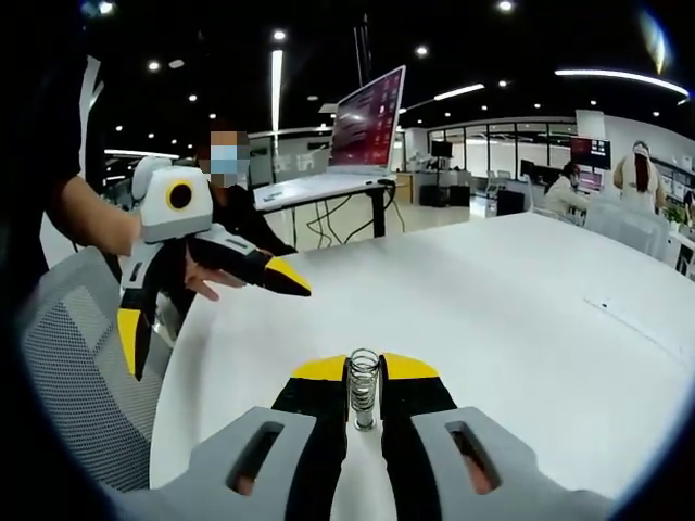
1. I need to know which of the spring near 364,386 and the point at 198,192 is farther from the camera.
The point at 198,192
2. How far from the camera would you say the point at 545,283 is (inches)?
Approximately 11.5 inches
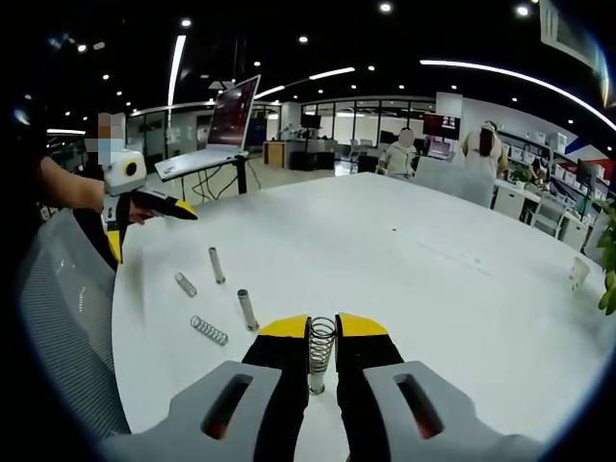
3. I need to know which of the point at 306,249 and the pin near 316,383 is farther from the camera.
The point at 306,249
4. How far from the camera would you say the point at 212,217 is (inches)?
Approximately 19.8 inches
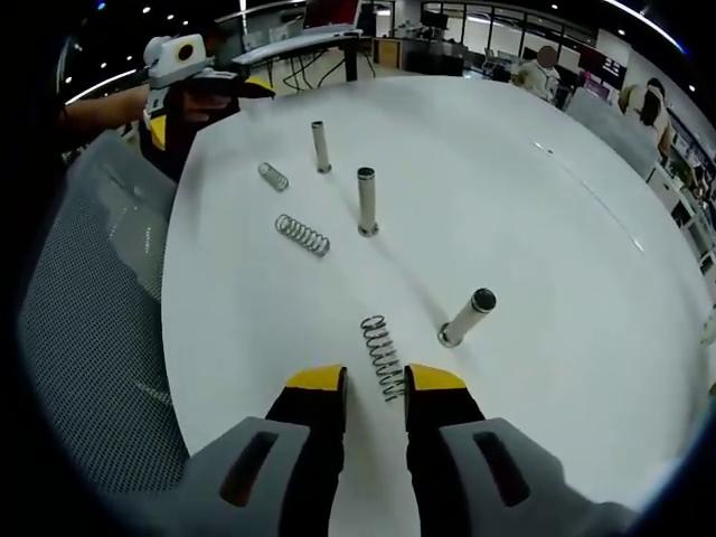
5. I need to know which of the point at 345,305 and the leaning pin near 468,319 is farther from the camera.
The point at 345,305
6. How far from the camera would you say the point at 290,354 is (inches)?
Approximately 5.5 inches
